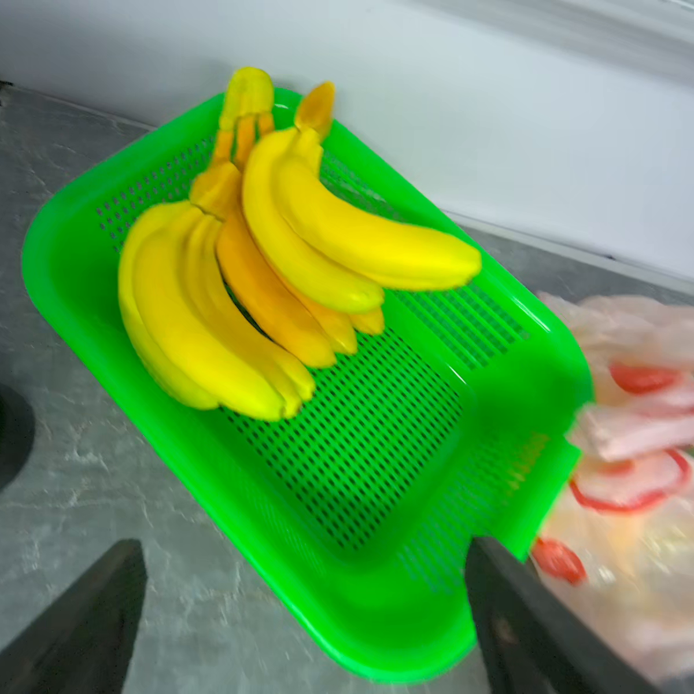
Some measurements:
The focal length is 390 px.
Vertical direction in the photo, the long yellow banana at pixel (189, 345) to the green basket at pixel (425, 454): down.
With the long yellow banana as the reference, the green basket at pixel (425, 454) lies to the right in the picture.
